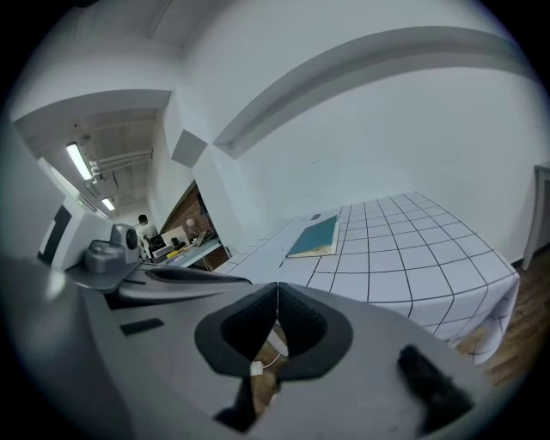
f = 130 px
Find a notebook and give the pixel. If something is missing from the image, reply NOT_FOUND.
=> <314, 236>
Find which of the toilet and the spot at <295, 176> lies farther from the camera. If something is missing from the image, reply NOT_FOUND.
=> NOT_FOUND
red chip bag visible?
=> No.
